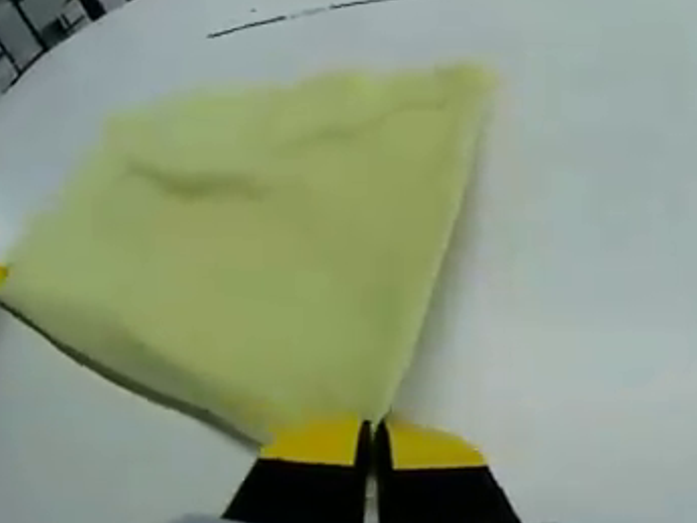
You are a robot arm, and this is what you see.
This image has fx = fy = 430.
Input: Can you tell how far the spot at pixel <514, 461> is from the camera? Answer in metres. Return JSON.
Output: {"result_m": 0.115}
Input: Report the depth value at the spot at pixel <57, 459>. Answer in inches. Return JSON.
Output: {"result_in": 6.6}
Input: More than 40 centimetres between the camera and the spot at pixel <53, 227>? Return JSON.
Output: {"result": false}
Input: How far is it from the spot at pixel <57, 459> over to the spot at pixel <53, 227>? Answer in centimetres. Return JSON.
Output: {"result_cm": 20.1}
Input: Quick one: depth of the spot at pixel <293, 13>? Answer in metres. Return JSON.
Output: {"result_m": 0.392}
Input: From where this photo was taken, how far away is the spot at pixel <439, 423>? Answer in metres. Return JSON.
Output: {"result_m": 0.131}
